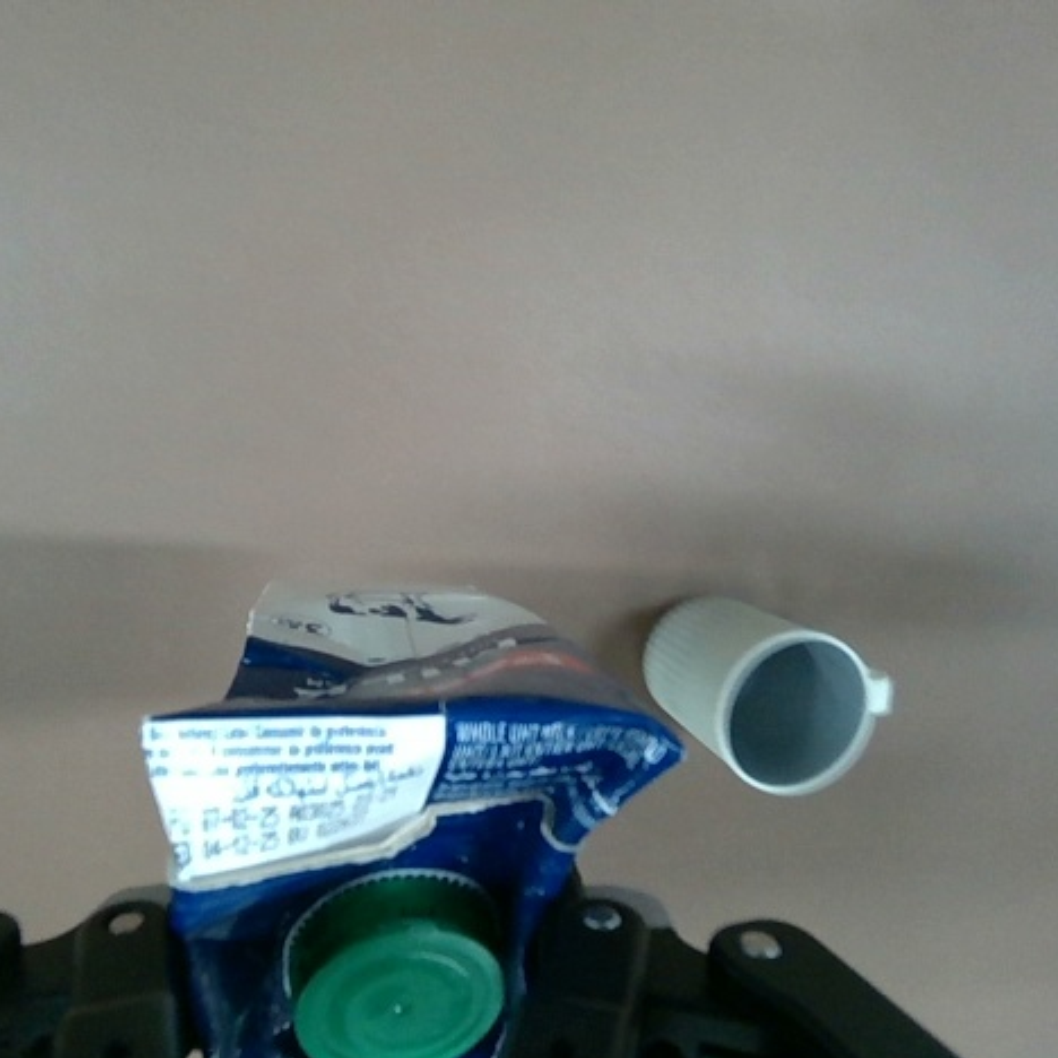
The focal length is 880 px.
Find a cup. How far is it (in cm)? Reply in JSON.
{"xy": [826, 701], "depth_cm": 45.6}
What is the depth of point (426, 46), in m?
0.416
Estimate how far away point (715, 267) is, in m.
0.464
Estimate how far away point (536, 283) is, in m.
0.446
